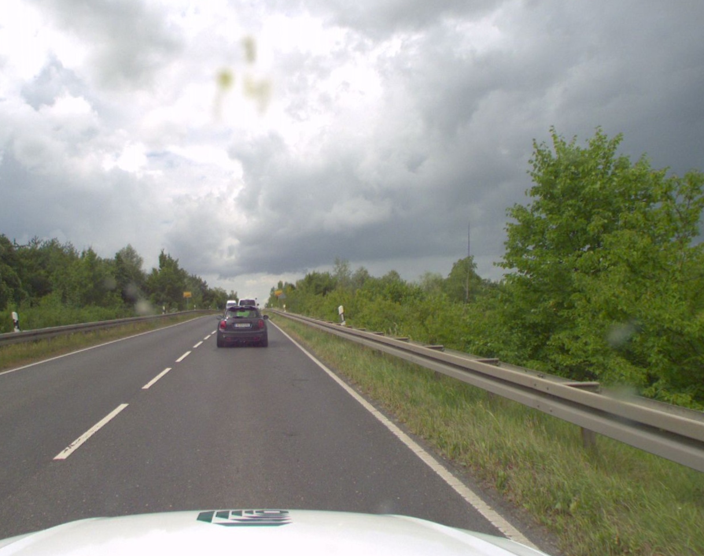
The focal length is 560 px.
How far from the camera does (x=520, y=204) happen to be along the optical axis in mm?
11810

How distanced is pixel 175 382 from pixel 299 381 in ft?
7.69

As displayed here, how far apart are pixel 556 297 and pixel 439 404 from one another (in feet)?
14.2

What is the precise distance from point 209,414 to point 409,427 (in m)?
2.57

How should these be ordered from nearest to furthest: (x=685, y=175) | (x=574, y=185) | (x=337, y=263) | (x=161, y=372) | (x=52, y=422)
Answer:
(x=52, y=422) < (x=685, y=175) < (x=574, y=185) < (x=161, y=372) < (x=337, y=263)

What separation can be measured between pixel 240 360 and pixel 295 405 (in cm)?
639

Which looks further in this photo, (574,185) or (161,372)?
(161,372)

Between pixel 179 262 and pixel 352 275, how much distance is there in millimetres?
23562

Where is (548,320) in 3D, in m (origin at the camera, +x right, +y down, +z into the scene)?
(3.18, 0.74, 10.42)

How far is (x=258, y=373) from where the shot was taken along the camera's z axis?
11.6 m

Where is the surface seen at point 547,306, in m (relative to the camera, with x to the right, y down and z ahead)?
(3.49, 0.56, 11.51)

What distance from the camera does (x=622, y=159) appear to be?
10857 mm

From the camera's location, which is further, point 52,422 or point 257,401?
point 257,401

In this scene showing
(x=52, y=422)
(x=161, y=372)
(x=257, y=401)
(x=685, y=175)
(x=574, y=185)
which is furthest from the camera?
(x=161, y=372)

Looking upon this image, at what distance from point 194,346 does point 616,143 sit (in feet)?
43.8

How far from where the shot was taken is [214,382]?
10.3 metres

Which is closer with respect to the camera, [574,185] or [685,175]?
[685,175]

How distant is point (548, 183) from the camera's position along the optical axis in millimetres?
10818

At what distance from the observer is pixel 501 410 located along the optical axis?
22.5 ft

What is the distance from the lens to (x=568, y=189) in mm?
10488

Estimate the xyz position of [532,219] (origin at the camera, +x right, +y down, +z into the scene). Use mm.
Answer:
(3142, -1029, 11268)

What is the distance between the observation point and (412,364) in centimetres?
1061

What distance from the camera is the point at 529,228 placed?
10.9m
